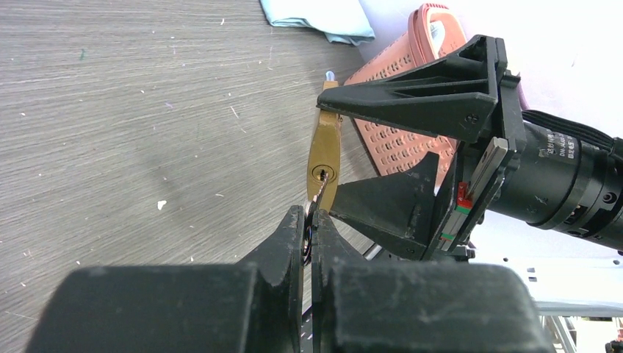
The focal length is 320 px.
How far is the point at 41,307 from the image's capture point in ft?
0.77

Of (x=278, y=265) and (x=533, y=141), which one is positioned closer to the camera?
(x=278, y=265)

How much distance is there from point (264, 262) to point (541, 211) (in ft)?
0.54

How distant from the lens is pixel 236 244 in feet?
1.17

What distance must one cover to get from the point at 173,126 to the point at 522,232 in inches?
25.90

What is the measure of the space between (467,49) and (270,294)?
192mm

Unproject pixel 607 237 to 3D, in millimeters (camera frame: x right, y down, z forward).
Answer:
(158, 31, 168)

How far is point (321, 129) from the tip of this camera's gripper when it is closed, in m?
0.04

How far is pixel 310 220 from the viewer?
12.7 cm

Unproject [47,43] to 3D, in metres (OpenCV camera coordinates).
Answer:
(-0.240, -0.123, 0.286)

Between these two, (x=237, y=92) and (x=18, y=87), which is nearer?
(x=18, y=87)

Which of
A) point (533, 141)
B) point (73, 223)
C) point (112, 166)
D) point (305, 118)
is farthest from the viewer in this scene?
point (305, 118)

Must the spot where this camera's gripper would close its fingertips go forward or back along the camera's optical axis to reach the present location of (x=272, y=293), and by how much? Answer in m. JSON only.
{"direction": "back", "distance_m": 0.107}

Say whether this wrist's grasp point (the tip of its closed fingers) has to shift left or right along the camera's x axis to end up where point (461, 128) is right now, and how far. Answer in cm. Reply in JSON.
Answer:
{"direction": "right", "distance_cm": 6.9}

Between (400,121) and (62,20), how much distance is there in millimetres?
341

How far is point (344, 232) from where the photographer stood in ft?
1.59

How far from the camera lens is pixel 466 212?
6.48 inches

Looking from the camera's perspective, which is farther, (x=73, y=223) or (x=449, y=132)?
(x=73, y=223)

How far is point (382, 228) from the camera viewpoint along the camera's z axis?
194 millimetres

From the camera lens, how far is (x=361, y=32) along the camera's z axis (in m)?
0.62

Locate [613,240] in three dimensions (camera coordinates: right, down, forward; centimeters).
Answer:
(16.2, 3.3, 16.9)

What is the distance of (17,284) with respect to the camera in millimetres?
230

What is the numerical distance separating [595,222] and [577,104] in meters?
0.47

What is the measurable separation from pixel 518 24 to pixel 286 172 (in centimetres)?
46.2

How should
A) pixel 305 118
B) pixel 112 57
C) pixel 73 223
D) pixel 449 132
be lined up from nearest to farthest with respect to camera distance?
1. pixel 449 132
2. pixel 73 223
3. pixel 112 57
4. pixel 305 118

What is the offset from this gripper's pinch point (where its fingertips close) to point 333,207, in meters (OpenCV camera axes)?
(0.017, 0.001, 0.052)

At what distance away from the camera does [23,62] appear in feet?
0.89
